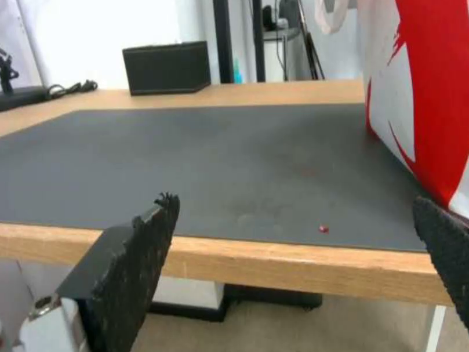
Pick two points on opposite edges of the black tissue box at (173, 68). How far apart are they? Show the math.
True size ≈ 23.0 cm
Edge pixels: (126, 73), (209, 66)
Size in pixels = √((209 - 126)² + (73 - 66)²) = 83 px
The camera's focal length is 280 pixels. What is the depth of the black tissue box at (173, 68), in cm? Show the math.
Depth = focal length × true size / size in pixels = 280 × 23.0 / 83 = 77.6 cm
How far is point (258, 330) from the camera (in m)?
1.19
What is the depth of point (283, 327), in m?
1.19
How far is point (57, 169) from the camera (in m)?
0.41
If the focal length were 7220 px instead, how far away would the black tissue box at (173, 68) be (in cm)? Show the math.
Depth = focal length × true size / size in pixels = 7220 × 23.0 / 83 = 2000.7 cm
